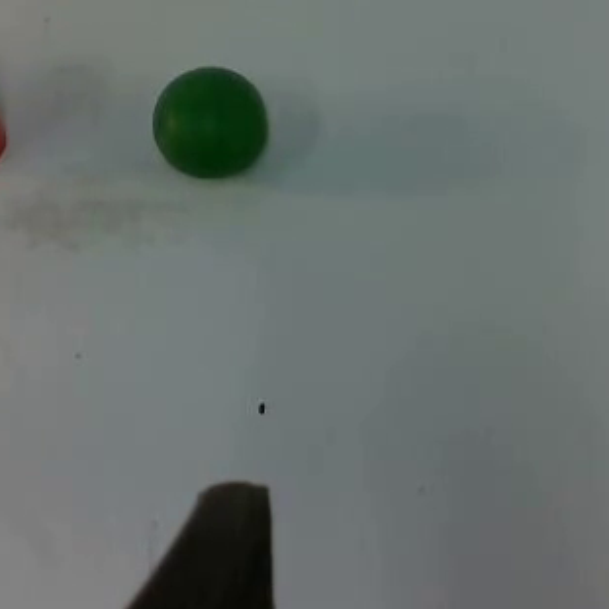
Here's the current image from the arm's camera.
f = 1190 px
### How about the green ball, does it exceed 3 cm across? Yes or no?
Yes.

